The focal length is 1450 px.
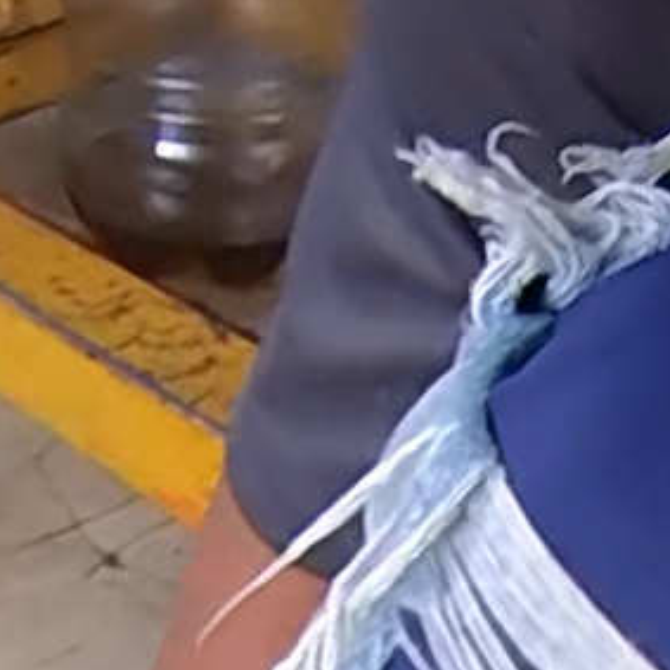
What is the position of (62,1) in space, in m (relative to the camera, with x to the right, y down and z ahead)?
(-0.207, -0.253, 1.086)

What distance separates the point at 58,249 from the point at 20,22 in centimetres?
33.9

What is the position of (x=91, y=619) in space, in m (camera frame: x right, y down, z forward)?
(-0.137, 0.158, 0.835)

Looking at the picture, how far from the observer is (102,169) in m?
1.160

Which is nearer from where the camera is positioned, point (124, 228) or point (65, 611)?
point (65, 611)

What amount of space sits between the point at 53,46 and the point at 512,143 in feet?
3.172

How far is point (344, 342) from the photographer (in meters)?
0.316

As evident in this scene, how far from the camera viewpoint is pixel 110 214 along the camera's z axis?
1166 millimetres

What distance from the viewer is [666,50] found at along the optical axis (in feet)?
0.721

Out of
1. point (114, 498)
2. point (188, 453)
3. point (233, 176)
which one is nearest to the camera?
point (188, 453)

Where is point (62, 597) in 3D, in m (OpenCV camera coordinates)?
(-0.155, 0.148, 0.845)

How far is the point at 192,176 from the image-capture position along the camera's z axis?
1115 millimetres

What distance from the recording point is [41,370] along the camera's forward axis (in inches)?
31.11

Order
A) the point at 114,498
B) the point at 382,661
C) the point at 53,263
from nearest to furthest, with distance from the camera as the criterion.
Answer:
the point at 382,661 → the point at 53,263 → the point at 114,498

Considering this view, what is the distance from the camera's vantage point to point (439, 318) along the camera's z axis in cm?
29.3

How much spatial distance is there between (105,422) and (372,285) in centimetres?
48.2

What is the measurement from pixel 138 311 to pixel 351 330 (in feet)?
1.591

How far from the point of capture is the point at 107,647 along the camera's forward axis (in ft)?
2.678

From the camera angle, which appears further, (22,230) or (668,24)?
(22,230)

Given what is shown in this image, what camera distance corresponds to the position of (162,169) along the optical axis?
1.100 metres

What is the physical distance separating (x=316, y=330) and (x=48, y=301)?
1.597 ft

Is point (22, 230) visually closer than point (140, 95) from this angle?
Yes

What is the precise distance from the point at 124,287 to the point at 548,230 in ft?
2.038
